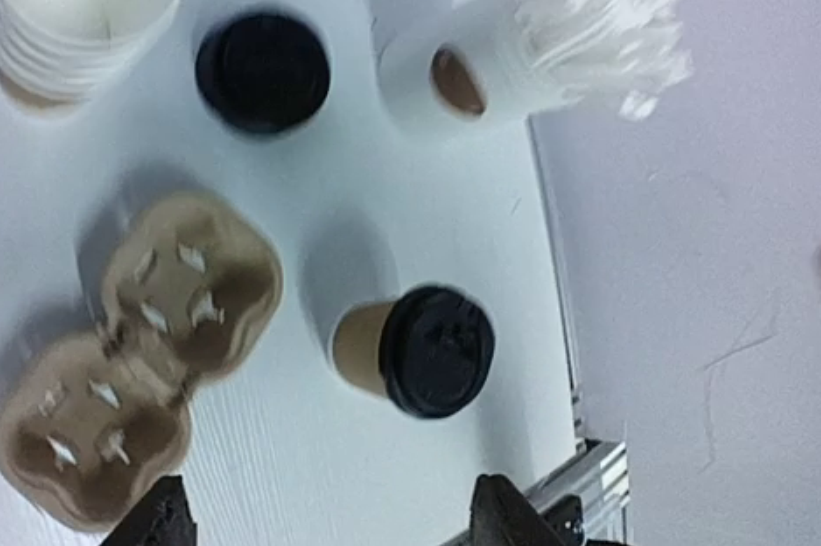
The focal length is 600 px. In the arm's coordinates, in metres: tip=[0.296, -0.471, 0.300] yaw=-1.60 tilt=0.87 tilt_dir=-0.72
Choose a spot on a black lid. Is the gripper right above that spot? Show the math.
Black lid: at (436, 336)
Spot straight below the gripper: (58, 365)
Offset right in the picture ~ 0.213 m
Offset up in the picture ~ 0.018 m
Picture right, in the arm's axes = (cos(yaw), sin(yaw)) = (cos(-1.60), sin(-1.60)) = (-0.029, -1.000)
Picture up, in the arm's axes = (-sin(yaw), cos(yaw)) = (1.000, -0.029)
Move = offset right * picture right + offset up * picture up = 0.213 * (-0.029, -1.000) + 0.018 * (1.000, -0.029) = (0.012, -0.214) m
New position = tip + move = (0.296, -0.471) + (0.012, -0.214) = (0.308, -0.685) m
Distance to move = sqrt(0.012**2 + (-0.214)**2) = 0.214 m
Lined up (within 0.02 m)? 0.214 >= 0.02, so no
